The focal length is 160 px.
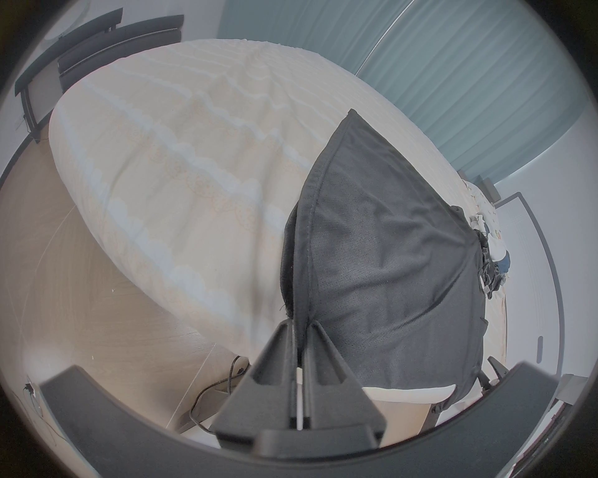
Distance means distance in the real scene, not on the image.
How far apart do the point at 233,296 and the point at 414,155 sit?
1.909 feet

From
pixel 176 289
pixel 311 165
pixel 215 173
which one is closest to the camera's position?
pixel 176 289

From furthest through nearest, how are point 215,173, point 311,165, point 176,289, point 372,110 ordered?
1. point 372,110
2. point 311,165
3. point 215,173
4. point 176,289

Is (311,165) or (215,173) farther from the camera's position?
(311,165)

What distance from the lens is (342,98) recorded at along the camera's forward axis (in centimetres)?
33.6

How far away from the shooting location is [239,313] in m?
0.095

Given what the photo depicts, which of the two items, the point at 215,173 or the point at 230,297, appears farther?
the point at 215,173

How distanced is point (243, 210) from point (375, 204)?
139 millimetres

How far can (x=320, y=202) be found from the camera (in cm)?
14.1

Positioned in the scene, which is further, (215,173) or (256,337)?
(215,173)

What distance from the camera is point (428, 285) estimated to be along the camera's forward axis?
6.60 inches

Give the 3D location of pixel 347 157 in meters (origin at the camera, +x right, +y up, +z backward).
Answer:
(0.062, 0.104, -0.189)

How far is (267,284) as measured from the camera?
0.350ft

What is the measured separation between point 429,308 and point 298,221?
0.638ft

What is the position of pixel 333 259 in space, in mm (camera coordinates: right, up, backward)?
(27, -16, -124)

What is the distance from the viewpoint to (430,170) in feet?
1.409

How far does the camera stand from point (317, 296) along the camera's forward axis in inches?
4.27

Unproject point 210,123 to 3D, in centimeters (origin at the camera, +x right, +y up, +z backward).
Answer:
(-9.5, 12.5, -13.8)

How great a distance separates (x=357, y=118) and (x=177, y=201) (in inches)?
13.08

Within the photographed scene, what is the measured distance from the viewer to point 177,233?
95mm

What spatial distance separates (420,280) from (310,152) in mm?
202

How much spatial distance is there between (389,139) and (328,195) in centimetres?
35.1

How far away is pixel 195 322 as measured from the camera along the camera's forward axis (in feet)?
0.318
